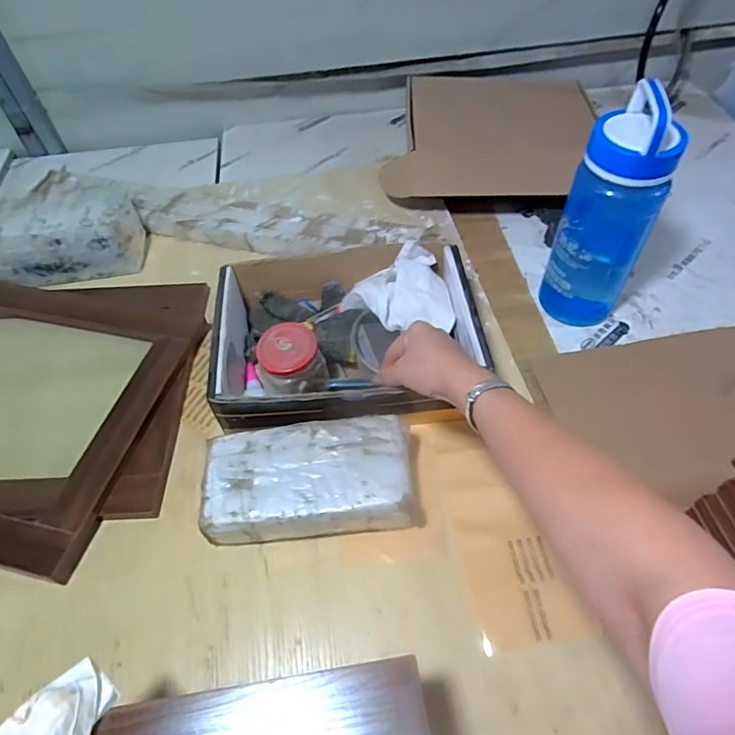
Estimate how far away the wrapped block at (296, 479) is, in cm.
53.7
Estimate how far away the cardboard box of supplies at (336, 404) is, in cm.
63.0
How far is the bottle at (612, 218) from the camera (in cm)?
62.3
